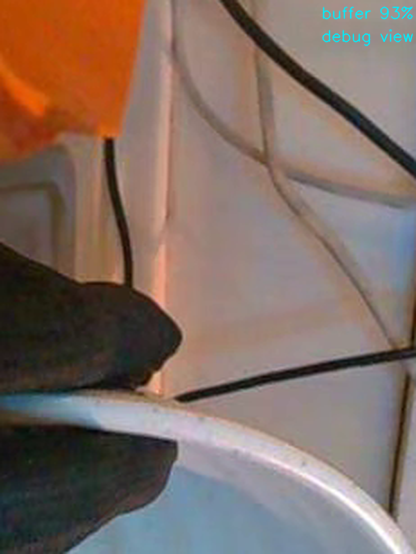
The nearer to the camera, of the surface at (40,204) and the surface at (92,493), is the surface at (92,493).
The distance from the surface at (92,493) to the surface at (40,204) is 333 millimetres.
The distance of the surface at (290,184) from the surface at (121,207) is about 107 millimetres.
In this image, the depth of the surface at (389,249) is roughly 441 millimetres.
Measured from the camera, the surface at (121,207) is 468 millimetres away.
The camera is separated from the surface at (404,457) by 444 millimetres.
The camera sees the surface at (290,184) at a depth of 451 millimetres.
